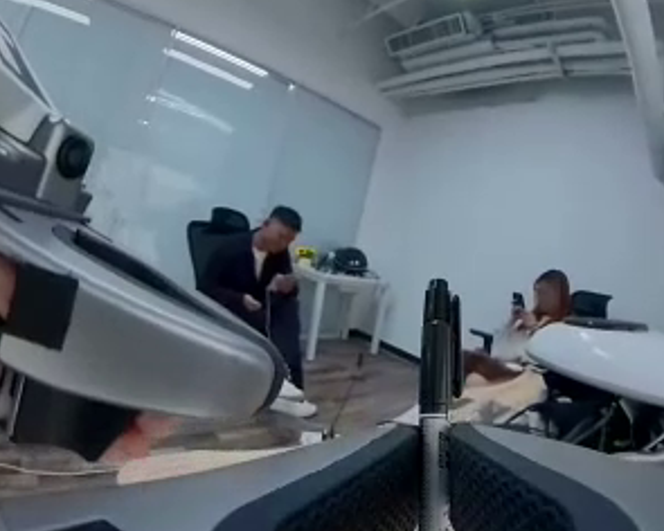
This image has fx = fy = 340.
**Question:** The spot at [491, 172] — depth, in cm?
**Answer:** Estimated at 259 cm.

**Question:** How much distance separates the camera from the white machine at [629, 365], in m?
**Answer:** 0.40 m, roughly.

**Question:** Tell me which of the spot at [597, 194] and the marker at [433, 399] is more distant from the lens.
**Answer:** It would be the spot at [597, 194].

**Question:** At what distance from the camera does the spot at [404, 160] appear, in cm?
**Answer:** I'd say 338 cm.

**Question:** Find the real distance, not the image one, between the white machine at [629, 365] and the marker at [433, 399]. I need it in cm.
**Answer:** Just about 54 cm.

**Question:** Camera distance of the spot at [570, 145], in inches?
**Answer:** Depth: 82 in.

